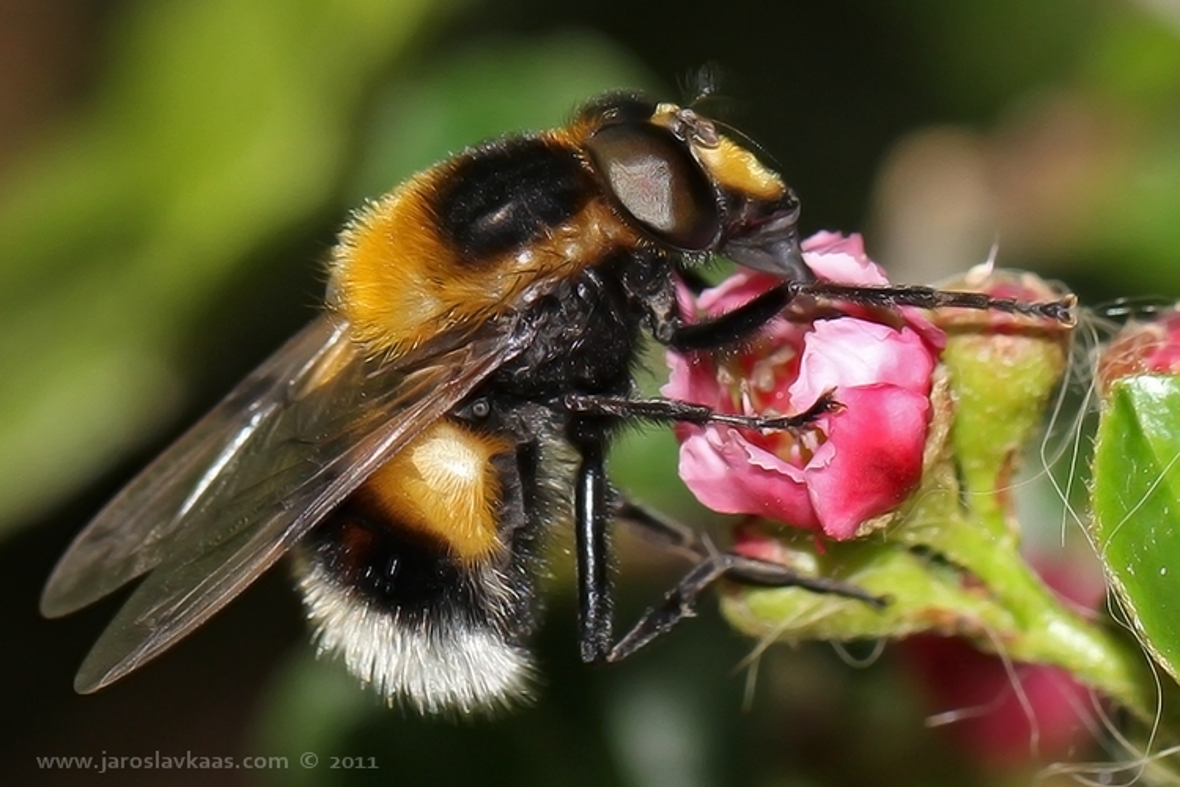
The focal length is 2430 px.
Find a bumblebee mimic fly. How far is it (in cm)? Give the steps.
Location: (466, 416)
Endpoints: (81, 683), (773, 172)
Span in the image = sqrt((773 - 81)^2 + (683 - 172)^2) = 860 px
Real span: about 1.8 cm
Distance from the camera = focal length * real span / span in the image = 2430 * 1.8 / 860 = 5.1 cm
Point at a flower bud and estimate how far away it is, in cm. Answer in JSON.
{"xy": [792, 381], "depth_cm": 5.2}
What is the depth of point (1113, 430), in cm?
4.5
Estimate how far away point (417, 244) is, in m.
0.05
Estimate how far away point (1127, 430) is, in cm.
4.5
